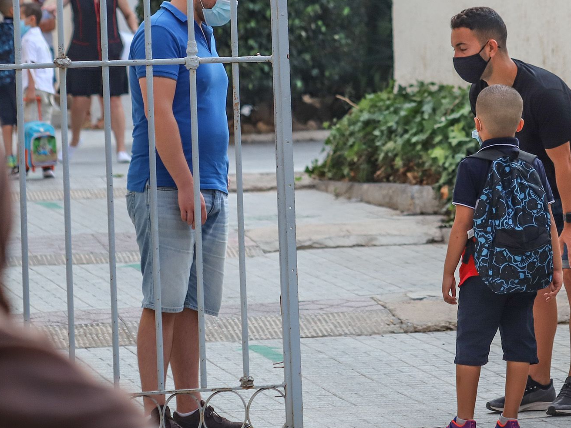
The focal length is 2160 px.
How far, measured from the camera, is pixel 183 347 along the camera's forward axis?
852cm

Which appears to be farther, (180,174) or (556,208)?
(556,208)

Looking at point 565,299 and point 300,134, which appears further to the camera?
point 300,134

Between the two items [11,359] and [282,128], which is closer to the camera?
[11,359]

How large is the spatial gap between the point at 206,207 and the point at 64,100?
34.6 inches

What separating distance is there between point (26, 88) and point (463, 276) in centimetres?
1410

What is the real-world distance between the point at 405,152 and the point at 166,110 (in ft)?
40.1

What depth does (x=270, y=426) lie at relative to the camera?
9.19m

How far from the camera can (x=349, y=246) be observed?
55.2 ft

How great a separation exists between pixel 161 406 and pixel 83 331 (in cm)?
417

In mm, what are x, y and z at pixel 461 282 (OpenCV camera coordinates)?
(702, 274, 8586)

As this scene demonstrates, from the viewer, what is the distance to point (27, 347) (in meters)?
2.53

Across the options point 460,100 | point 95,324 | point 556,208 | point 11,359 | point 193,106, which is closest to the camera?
point 11,359

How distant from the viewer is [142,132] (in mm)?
8304

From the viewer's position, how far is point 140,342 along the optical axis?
331 inches

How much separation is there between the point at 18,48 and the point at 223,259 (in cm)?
125

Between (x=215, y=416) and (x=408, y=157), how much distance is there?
1190 cm

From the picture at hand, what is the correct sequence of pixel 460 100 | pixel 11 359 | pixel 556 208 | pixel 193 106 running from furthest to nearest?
pixel 460 100 > pixel 556 208 > pixel 193 106 > pixel 11 359

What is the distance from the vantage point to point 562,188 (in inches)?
360

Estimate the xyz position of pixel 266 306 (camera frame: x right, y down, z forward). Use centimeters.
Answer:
(-12, 58, 1359)

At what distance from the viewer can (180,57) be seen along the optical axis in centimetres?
811

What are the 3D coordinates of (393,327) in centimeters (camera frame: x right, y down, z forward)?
(63, 66, 1262)

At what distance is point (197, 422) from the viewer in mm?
8323
